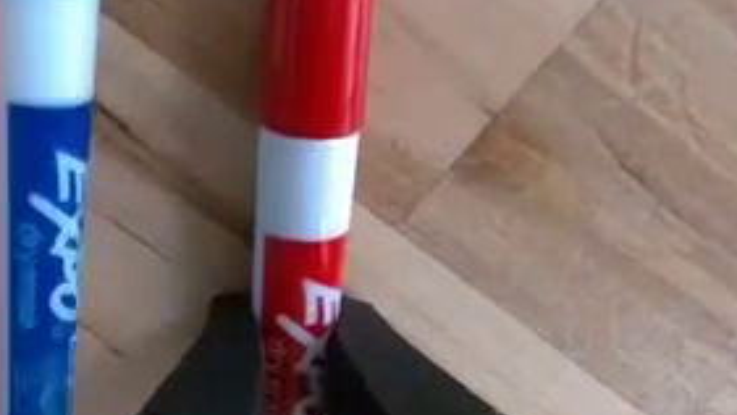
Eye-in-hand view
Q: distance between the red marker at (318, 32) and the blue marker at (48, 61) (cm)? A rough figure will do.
3
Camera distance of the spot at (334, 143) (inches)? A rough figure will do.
4
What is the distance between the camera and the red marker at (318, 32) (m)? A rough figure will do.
0.09
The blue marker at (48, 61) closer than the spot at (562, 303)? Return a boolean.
true
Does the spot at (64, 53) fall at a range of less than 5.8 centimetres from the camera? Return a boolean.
false
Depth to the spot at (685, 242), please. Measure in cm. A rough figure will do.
12
